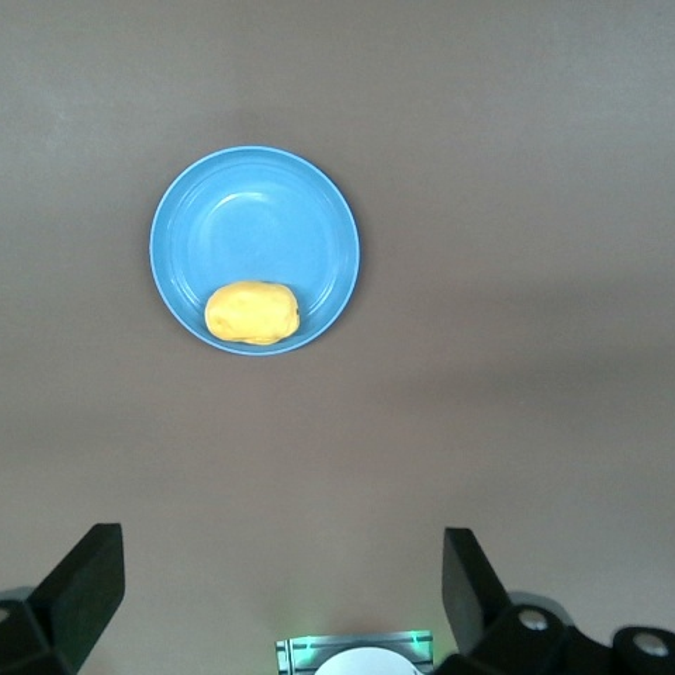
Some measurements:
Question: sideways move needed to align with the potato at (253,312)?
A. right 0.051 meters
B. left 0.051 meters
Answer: B

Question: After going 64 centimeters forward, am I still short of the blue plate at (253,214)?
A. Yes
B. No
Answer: B

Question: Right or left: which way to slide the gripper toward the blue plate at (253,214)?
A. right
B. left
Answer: B

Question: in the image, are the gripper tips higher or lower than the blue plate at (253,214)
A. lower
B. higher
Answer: A

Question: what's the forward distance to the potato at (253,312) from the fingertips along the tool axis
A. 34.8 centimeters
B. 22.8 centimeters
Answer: A

